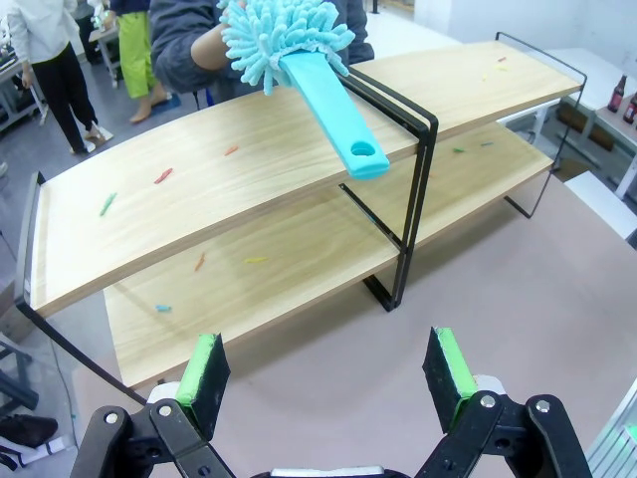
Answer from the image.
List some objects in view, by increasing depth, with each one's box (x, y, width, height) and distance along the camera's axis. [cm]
- white table: [52, 178, 585, 299]; 58.9 cm
- white table: [565, 171, 72, 69]; 140.3 cm
- white table: [366, 11, 95, 48]; 147.4 cm
- white table: [547, 48, 90, 100]; 155.4 cm

